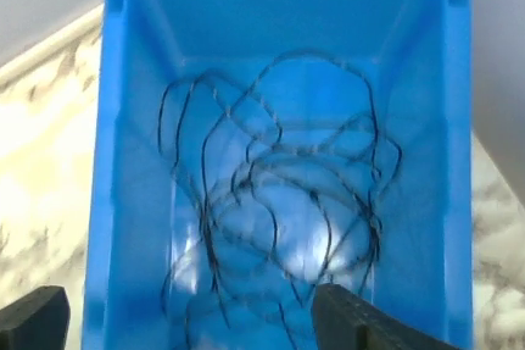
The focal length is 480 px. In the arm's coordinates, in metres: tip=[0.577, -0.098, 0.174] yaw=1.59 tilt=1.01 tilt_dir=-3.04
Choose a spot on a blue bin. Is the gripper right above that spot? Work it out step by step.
Blue bin: pixel (196, 5)
Going straight down, the gripper lands at: (234, 296)
Offset right in the picture ≈ -0.009 m
Offset up in the picture ≈ 0.149 m
Picture right, in the arm's axes = (cos(yaw), sin(yaw)) = (cos(1.59), sin(1.59)) = (-0.019, 1.000)
Picture up, in the arm's axes = (-sin(yaw), cos(yaw)) = (-1.000, -0.019)
Move = offset right × picture right + offset up × picture up = -0.009 × (-0.019, 1.000) + 0.149 × (-1.000, -0.019) = (-0.149, -0.012) m
New position = tip + move = (0.577, -0.098) + (-0.149, -0.012) = (0.428, -0.110) m
Distance to move = √((-0.149)² + (-0.012)²) = 0.149 m
Lined up (within 0.02 m)? 0.149 ≥ 0.02, so no
